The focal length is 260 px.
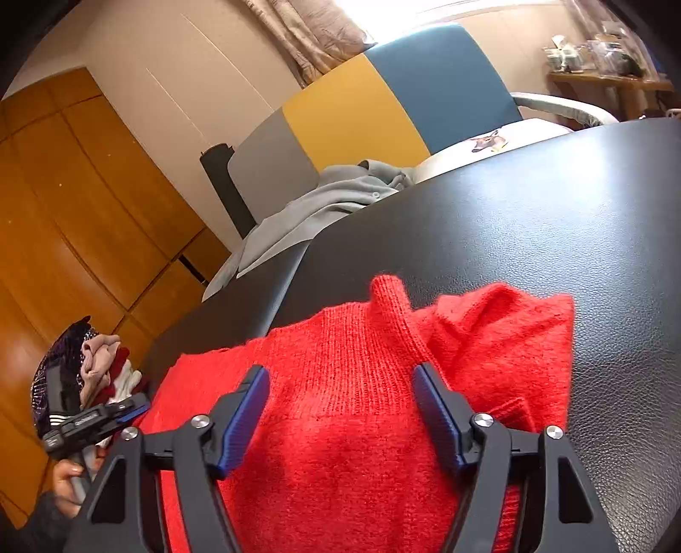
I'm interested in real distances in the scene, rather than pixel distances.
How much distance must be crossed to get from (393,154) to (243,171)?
2.020 ft

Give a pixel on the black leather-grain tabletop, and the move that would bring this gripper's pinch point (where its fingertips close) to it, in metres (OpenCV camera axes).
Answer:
[554,222], offset (0.169, -0.097, 0.021)

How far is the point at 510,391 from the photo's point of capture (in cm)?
8.1

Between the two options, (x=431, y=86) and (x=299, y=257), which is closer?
(x=299, y=257)

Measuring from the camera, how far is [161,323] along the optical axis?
1.020 m

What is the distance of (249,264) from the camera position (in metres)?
0.839

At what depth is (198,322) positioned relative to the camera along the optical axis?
0.547 meters

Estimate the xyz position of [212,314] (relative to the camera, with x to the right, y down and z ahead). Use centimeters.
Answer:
(-26.9, 3.5, 50.4)

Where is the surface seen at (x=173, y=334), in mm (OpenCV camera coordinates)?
(-486, 104, 649)

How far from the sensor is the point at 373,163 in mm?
687

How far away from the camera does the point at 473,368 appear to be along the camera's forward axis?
10.0cm

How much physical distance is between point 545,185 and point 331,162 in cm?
76.2

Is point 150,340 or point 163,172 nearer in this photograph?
point 150,340

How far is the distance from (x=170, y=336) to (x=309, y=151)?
0.758 m

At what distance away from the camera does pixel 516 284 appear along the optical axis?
143 millimetres

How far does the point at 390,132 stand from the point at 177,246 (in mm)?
1182

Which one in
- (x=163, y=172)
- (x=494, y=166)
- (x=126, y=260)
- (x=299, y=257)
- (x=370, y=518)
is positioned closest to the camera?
(x=370, y=518)

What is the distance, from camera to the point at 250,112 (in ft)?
3.113
